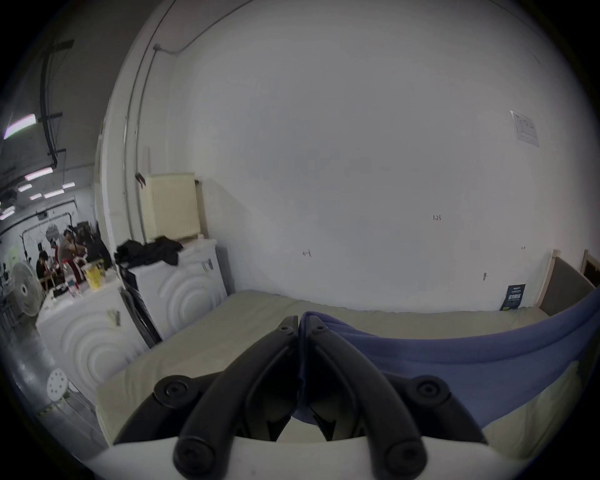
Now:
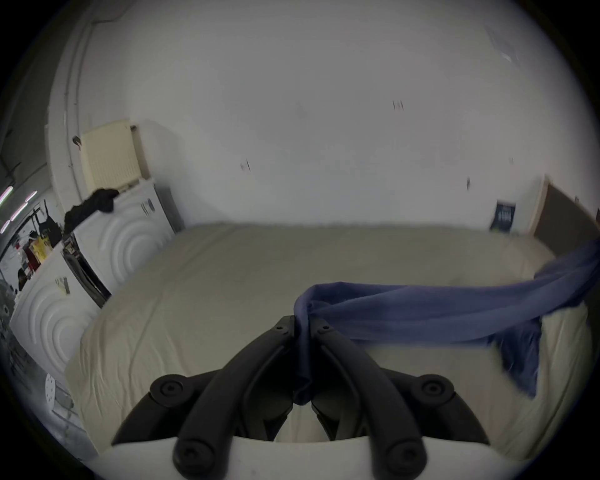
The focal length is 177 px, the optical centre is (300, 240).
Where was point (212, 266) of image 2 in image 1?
hidden
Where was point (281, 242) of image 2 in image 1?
hidden
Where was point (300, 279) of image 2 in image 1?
hidden
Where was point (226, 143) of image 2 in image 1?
[295, 235]
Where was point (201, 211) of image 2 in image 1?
[257, 280]
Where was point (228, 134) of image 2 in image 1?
[299, 228]
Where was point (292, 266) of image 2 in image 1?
hidden
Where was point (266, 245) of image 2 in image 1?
hidden
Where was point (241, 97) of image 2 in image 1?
[316, 199]
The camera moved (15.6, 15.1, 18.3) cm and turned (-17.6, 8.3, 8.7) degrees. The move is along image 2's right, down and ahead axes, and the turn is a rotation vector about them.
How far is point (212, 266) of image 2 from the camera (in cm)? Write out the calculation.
In image 1: hidden, so can't triangulate
Estimated depth ≈ 48.2 cm
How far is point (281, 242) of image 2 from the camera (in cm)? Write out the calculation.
In image 1: hidden, so can't triangulate
Estimated depth ≈ 52.8 cm
